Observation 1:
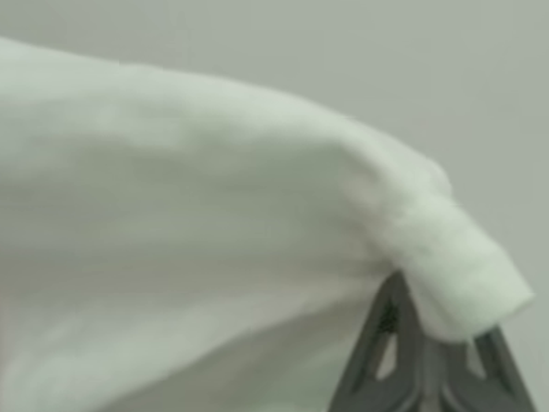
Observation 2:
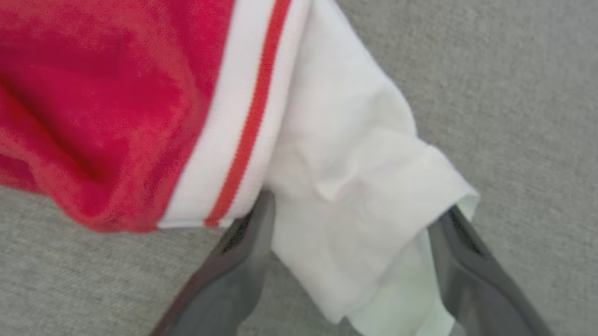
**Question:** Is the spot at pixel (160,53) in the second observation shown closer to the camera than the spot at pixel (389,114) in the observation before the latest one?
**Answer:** Yes.

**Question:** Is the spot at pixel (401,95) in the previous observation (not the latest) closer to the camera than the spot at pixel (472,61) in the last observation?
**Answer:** No.

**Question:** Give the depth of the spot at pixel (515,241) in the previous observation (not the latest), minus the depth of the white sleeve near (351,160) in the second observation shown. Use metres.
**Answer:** 0.34 metres.

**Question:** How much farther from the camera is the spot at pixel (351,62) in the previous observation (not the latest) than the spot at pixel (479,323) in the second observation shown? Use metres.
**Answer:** 0.38 metres.

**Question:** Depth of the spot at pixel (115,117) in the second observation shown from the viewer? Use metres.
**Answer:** 0.09 metres.

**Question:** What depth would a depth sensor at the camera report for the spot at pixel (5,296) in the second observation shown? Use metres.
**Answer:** 0.10 metres.

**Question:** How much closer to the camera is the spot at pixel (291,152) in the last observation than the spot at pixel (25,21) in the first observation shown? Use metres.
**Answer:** 0.40 metres.

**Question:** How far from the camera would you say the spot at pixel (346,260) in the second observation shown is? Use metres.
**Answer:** 0.10 metres.

